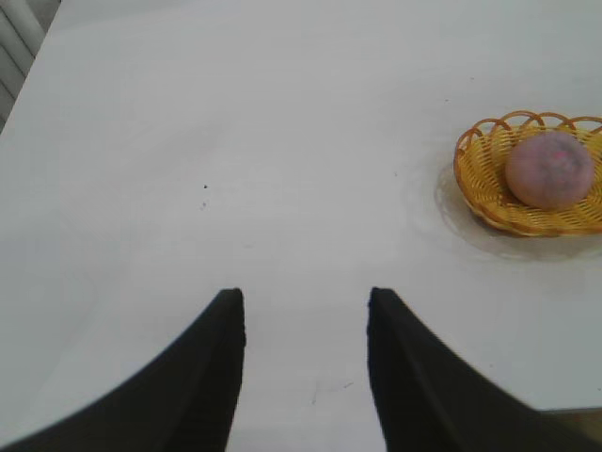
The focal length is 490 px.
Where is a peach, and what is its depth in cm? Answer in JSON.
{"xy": [549, 170], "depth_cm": 37.0}
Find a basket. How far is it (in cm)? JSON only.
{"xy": [483, 188], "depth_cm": 39.6}
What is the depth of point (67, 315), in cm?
38.2
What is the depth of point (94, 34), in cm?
59.7
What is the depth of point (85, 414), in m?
0.069
